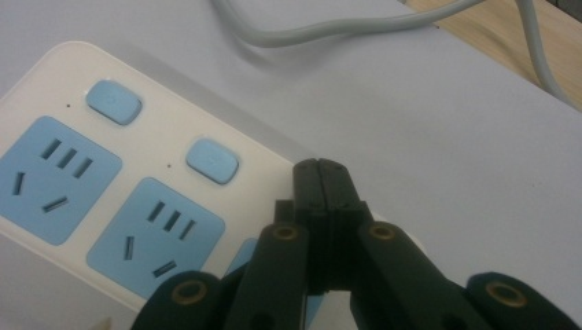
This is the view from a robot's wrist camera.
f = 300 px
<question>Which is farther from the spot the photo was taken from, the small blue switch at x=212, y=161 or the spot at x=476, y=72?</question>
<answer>The spot at x=476, y=72.</answer>
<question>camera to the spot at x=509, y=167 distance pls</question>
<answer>0.164 m.</answer>
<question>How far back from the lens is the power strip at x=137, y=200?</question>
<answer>0.102 m.</answer>
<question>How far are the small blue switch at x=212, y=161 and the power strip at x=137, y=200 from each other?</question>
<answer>0.028 m.</answer>
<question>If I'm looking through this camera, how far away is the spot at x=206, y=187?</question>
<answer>0.106 m.</answer>
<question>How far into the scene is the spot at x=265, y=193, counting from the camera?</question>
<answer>0.109 m.</answer>
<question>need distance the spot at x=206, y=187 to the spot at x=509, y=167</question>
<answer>0.162 m.</answer>
